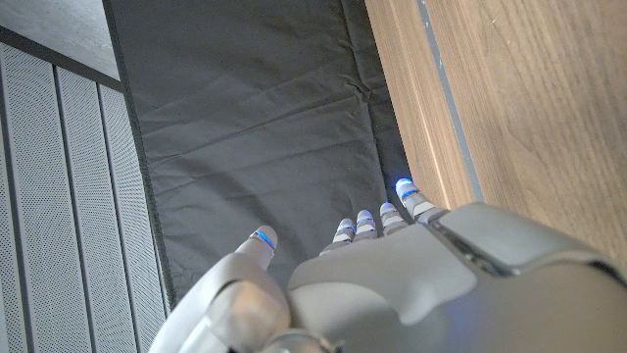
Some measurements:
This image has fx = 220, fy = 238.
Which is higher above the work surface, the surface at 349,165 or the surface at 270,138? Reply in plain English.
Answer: It's the surface at 270,138.
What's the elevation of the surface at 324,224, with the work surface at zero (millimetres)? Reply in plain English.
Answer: Its height is 242 mm.
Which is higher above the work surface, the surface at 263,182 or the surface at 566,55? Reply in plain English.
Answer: The surface at 263,182 is higher.
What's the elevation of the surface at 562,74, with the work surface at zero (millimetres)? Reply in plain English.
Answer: It's 0 mm up.
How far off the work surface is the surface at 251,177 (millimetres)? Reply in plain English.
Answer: Its height is 431 mm.
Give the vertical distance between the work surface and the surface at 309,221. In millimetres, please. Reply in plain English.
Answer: It's 283 mm up.
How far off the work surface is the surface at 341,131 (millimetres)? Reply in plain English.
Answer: Its height is 133 mm.
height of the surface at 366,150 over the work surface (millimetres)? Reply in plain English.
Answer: It's 82 mm up.
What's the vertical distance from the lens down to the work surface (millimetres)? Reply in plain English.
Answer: The camera is at 127 mm.
